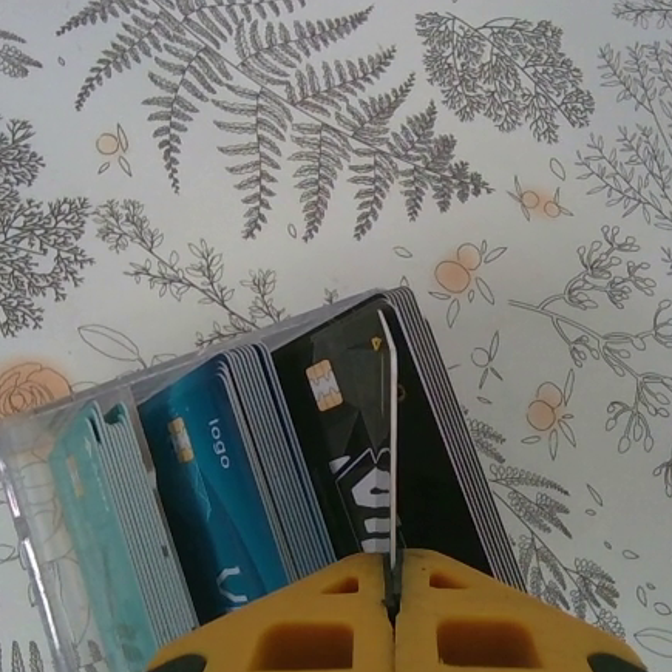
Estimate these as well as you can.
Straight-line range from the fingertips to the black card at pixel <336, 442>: 5 cm.
